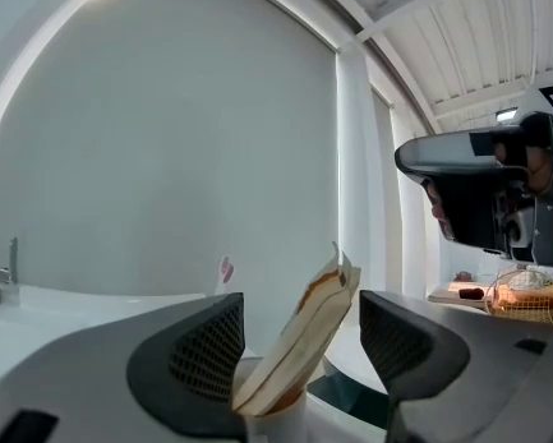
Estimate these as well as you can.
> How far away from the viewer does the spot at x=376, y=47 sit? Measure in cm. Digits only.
131.0
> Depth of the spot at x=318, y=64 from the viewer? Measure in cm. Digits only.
111.9
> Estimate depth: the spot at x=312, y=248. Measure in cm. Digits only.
97.2
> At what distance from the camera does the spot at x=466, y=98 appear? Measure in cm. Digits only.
154.2
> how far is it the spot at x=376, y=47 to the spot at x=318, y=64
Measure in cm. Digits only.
91.0
